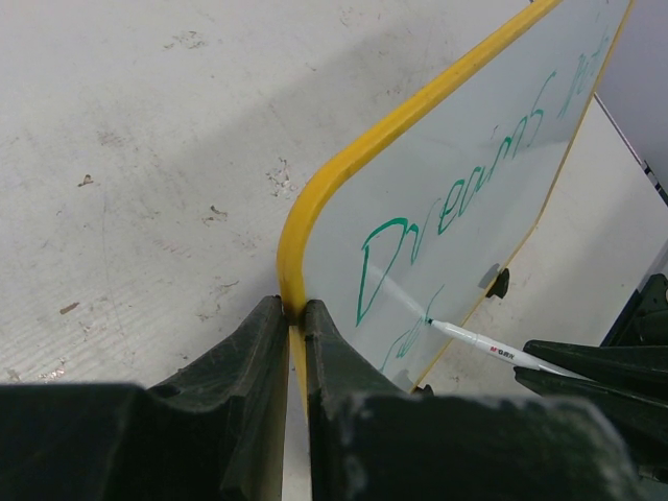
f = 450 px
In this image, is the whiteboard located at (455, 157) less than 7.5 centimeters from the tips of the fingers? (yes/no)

no

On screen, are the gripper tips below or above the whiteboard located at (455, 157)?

below

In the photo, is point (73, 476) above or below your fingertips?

below

